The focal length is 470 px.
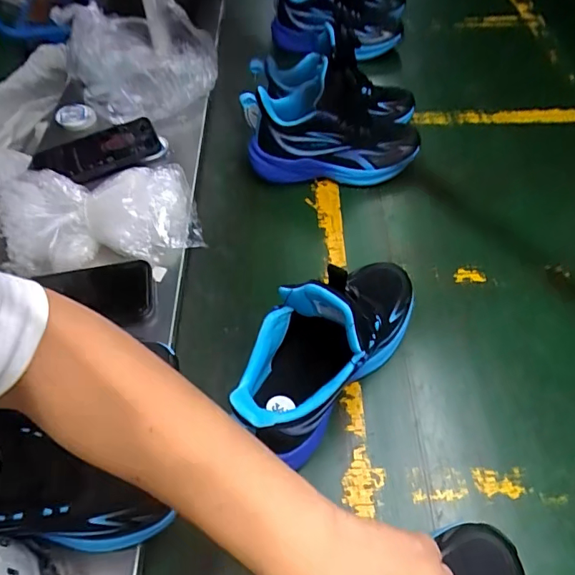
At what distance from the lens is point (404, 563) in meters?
0.236

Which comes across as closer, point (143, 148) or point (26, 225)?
point (26, 225)

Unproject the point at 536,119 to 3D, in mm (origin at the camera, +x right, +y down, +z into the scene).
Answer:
(378, -255, 717)

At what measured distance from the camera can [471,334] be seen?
504 mm

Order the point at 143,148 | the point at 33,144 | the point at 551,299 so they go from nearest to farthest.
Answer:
1. the point at 551,299
2. the point at 143,148
3. the point at 33,144

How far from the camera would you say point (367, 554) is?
0.756ft

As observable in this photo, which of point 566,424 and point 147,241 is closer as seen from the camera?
point 566,424

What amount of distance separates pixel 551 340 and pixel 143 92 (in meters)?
0.637

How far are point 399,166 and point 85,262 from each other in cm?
41.9

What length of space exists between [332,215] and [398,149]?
0.412 ft

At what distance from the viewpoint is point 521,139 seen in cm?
72.1

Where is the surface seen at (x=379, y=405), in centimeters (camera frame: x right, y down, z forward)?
(9.0, 11.5, 46.0)

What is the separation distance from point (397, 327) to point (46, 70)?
1.142 m

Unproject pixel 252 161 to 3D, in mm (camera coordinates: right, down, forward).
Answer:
(-47, -169, 634)

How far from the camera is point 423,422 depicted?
1.477 ft

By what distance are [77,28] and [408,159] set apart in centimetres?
52.5

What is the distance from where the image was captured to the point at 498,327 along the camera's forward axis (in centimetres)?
51.0

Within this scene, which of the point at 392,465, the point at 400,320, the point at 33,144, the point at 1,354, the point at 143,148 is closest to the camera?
the point at 1,354

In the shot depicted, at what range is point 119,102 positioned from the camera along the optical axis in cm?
69.8

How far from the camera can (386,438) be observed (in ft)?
1.450

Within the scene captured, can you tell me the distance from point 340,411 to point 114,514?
21.4 cm

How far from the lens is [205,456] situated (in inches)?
9.23

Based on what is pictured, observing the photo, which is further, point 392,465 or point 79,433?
point 392,465
